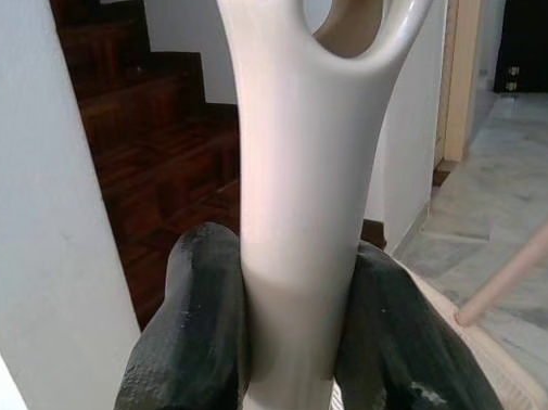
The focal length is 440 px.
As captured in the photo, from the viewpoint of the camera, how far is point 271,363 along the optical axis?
81 mm

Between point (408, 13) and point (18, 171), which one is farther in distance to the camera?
point (18, 171)

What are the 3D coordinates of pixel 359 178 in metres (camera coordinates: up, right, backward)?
(0.004, 0.013, -0.068)

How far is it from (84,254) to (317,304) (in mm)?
404

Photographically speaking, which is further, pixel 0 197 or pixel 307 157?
pixel 0 197

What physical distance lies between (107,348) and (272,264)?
46.5 cm

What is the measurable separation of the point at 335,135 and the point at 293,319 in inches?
1.29

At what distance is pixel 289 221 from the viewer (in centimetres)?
6.8

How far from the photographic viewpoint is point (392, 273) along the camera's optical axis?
0.248ft

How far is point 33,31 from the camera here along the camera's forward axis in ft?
1.15

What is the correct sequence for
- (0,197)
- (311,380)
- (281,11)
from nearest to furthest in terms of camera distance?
1. (281,11)
2. (311,380)
3. (0,197)

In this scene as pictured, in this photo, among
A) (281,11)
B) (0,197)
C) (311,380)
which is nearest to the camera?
(281,11)

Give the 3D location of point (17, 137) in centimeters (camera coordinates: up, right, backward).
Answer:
(5.5, -20.9, -35.3)

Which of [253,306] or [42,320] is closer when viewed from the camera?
[253,306]

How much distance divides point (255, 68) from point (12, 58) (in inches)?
13.99

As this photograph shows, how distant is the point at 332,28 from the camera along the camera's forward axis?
7.0cm

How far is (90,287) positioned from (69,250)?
0.05 metres

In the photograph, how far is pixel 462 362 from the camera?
0.06 metres

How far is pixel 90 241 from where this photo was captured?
43.0 cm

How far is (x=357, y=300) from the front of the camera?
0.07 m

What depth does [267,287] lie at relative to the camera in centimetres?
7.4

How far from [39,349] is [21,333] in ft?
0.10

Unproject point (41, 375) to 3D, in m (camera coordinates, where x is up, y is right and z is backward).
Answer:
(-0.165, -0.224, -0.410)
